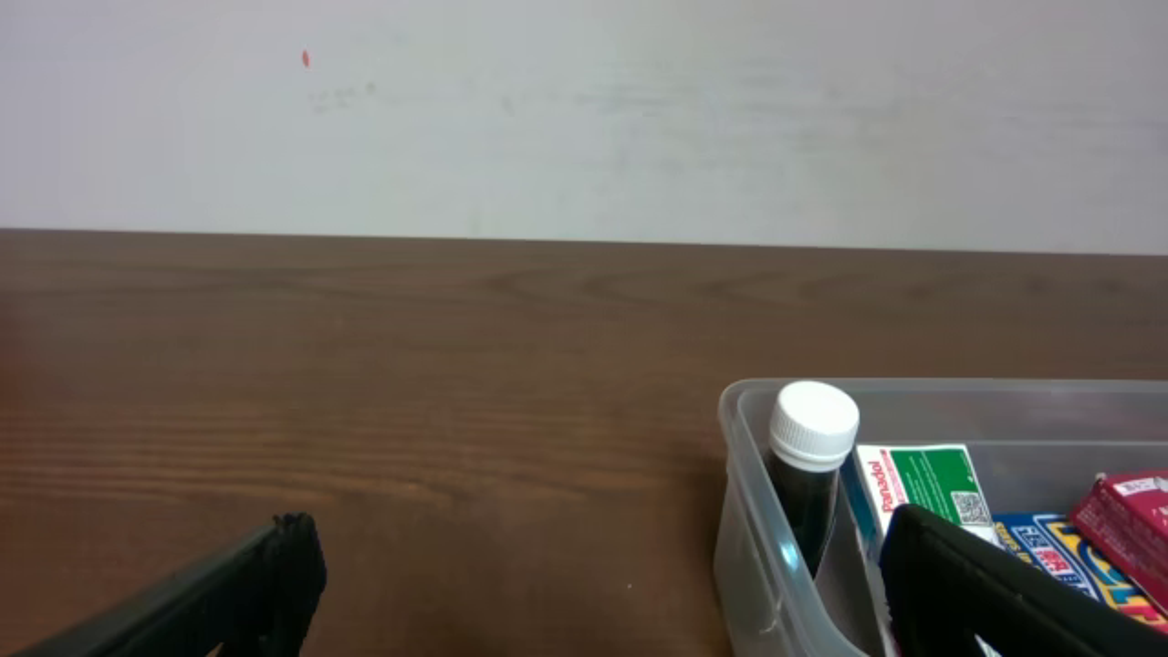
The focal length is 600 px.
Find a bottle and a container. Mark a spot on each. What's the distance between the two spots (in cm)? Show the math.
Bottle: pixel (816, 413), depth ≈ 21.1 cm
Container: pixel (1048, 431), depth ≈ 27.2 cm
Difference in the image plane ≈ 13.3 cm
Depth difference = 27.2 - 21.1 = 6.1 cm
Distance = √(difference in the image plane² + depth difference²) = √(13.3² + 6.1²) = 14.6 cm
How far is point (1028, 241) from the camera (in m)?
0.639
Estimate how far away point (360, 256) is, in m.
0.569
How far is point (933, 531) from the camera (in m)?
0.082
